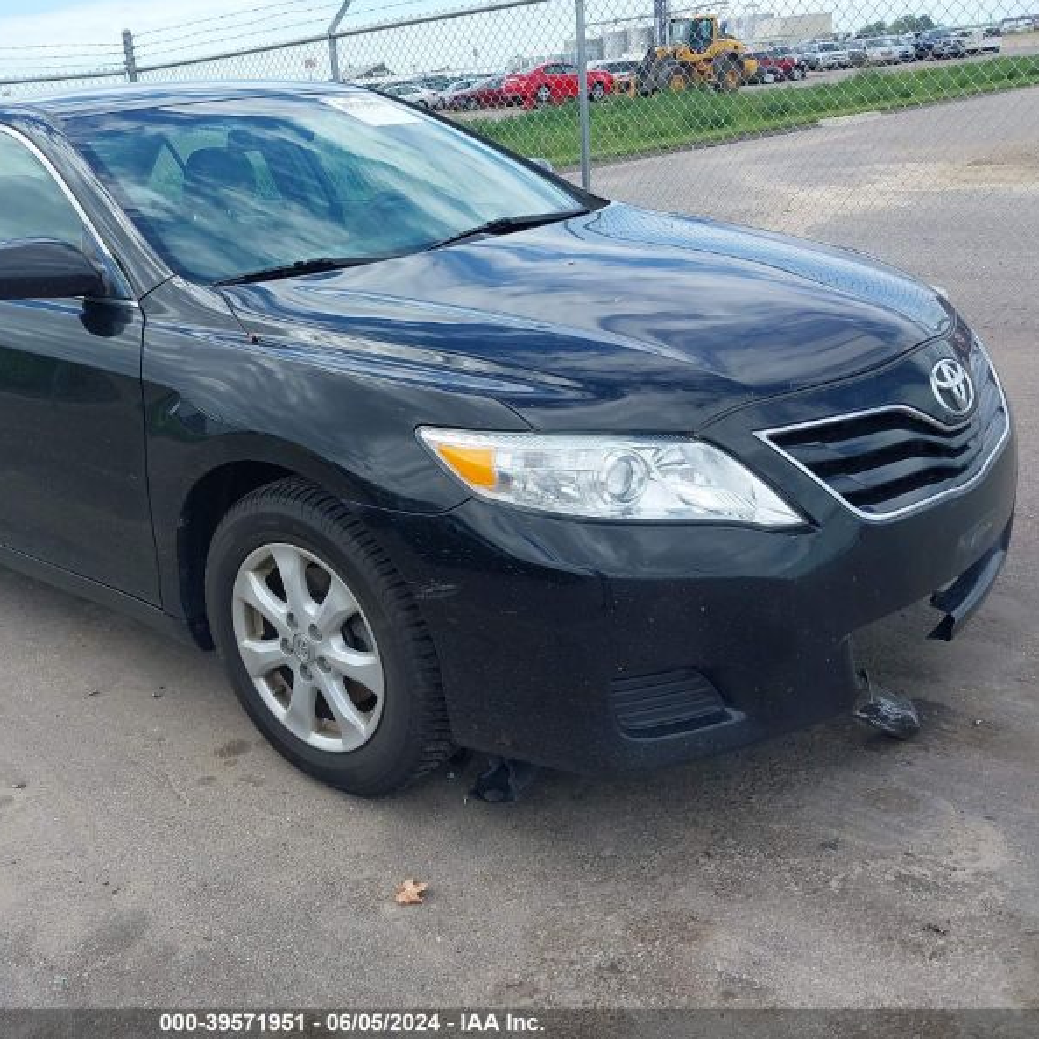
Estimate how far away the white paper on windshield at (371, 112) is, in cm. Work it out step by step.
Edges: (330, 106), (417, 114)
Physical size ≈ 29.1 cm
Size in the image = √((417 − 330)² + (114 − 106)²) = 87 px
Focal length ≈ 1380 px
Distance from the camera = focal length × physical size ÷ size in the image = 1380 × 29.1 ÷ 87 = 461.6 cm
